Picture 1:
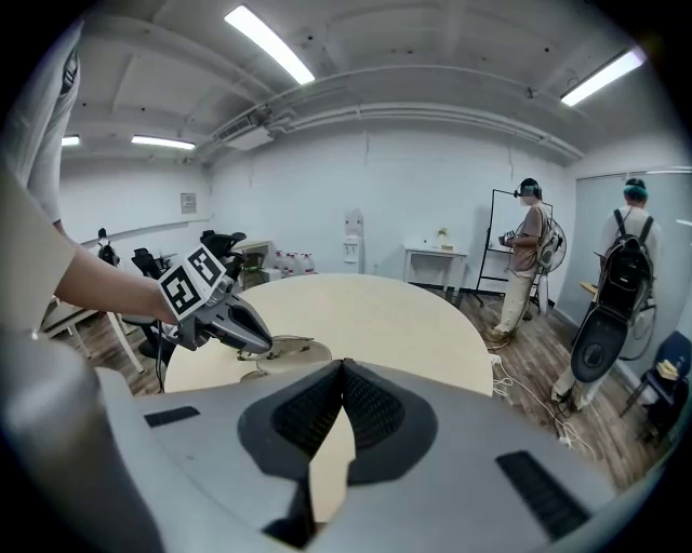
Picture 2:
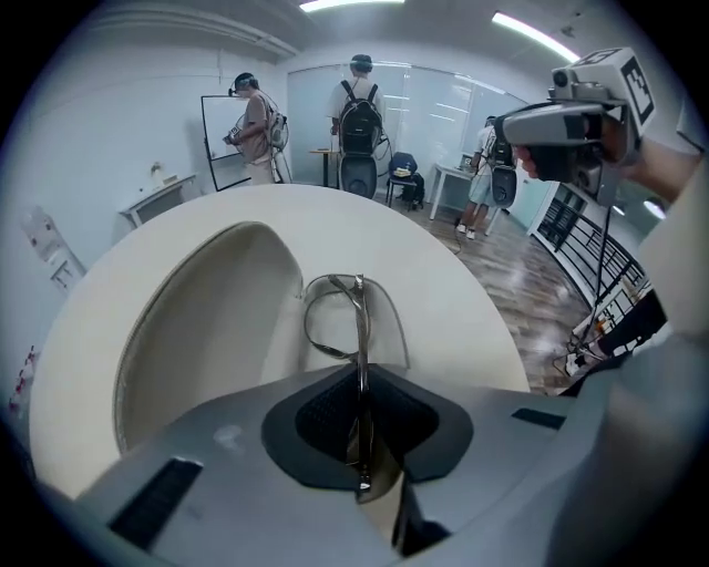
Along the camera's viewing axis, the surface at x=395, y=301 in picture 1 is sixty-seven centimetres out.
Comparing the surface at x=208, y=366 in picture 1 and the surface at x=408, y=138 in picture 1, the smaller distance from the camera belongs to the surface at x=208, y=366 in picture 1.
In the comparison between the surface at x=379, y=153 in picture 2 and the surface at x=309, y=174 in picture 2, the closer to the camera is the surface at x=379, y=153 in picture 2.
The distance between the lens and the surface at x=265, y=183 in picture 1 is two hundred eighty-nine centimetres.
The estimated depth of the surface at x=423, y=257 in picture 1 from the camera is two hundred fifty-four centimetres.
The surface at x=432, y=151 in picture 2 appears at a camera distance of two hundred thirty centimetres.
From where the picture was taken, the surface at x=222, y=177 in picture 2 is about one hundred eighty-two centimetres away.
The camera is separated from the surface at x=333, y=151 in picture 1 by two hundred thirty-six centimetres.
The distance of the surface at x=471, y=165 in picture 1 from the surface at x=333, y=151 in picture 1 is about two hundred twenty-four centimetres.
